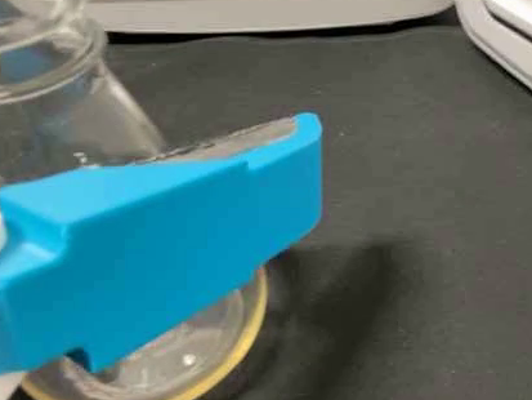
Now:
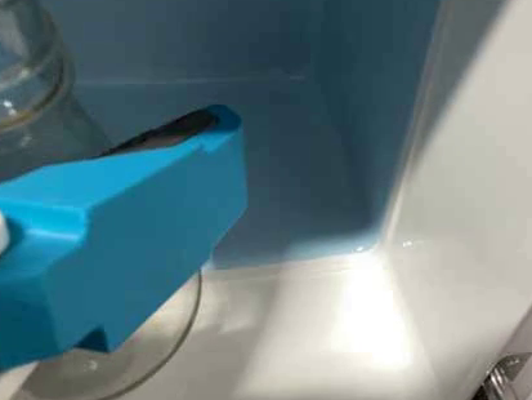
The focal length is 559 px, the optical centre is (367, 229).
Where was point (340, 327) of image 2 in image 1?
out of view
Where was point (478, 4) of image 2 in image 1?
out of view
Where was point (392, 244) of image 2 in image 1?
out of view
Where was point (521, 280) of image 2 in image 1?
out of view
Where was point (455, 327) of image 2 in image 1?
out of view
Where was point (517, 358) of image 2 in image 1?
out of view
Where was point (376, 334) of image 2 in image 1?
out of view
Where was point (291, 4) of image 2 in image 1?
out of view
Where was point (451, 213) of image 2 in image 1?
out of view
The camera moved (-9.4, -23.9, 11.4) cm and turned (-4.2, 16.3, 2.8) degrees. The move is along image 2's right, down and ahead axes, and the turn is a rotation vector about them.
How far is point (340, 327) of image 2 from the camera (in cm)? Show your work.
Same point in image 1: out of view, so can't triangulate
Depth: about 21.8 cm
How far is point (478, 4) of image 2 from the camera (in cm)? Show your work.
Same point in image 1: out of view, so can't triangulate
Depth: about 14.8 cm
